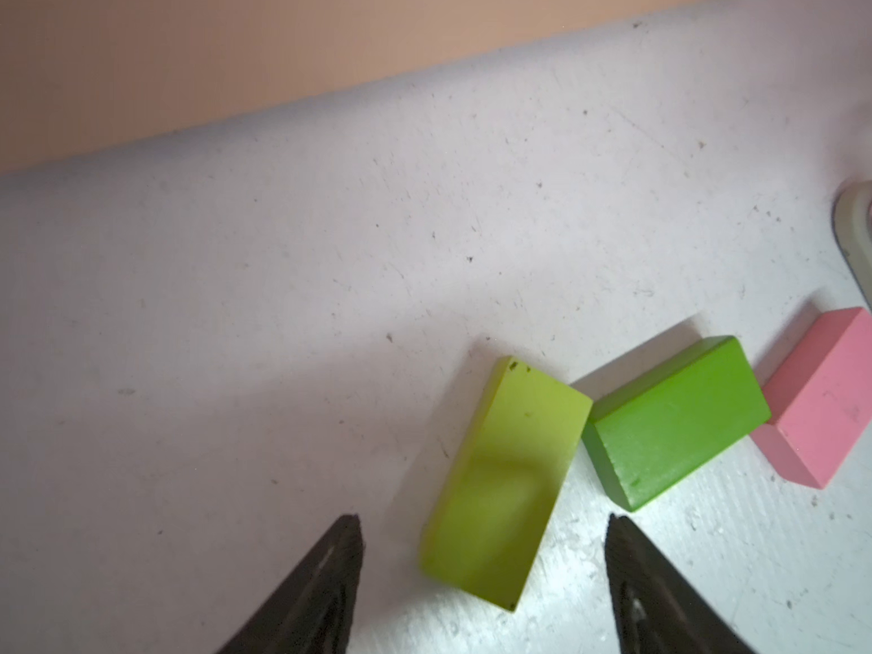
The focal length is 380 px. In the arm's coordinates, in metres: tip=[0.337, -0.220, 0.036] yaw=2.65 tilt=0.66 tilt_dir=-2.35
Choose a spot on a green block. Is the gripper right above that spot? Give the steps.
Green block: pixel (674, 418)
Going straight down, the gripper lands at: (474, 527)
Gap right in the picture ~ 0.063 m
Gap up in the picture ~ 0.026 m
Picture right, in the arm's axes = (cos(yaw), sin(yaw)) = (cos(2.65), sin(2.65)) = (-0.882, 0.472)
Picture up, in the arm's axes = (-sin(yaw), cos(yaw)) = (-0.472, -0.882)
Move = gap right * picture right + gap up * picture up = 0.063 * (-0.882, 0.472) + 0.026 * (-0.472, -0.882) = (-0.068, 0.007) m
New position = tip + move = (0.337, -0.220) + (-0.068, 0.007) = (0.269, -0.213) m
Distance to move = sqrt((-0.068)**2 + 0.007**2) = 0.068 m
Lined up (within 0.02 m)? 0.068 >= 0.02, so no
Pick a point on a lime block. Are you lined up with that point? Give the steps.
Lime block: pixel (499, 478)
Going straight down, the gripper lands at: (474, 527)
Gap right in the picture ~ 0.007 m
Gap up in the picture ~ 0.012 m
Picture right, in the arm's axes = (cos(yaw), sin(yaw)) = (cos(2.65), sin(2.65)) = (-0.882, 0.472)
Picture up, in the arm's axes = (-sin(yaw), cos(yaw)) = (-0.472, -0.882)
Move = gap right * picture right + gap up * picture up = 0.007 * (-0.882, 0.472) + 0.012 * (-0.472, -0.882) = (-0.012, -0.007) m
New position = tip + move = (0.337, -0.220) + (-0.012, -0.007) = (0.325, -0.227) m
Distance to move = sqrt((-0.012)**2 + (-0.007)**2) = 0.014 m
Lined up (within 0.02 m)? 0.014 < 0.02, so yes
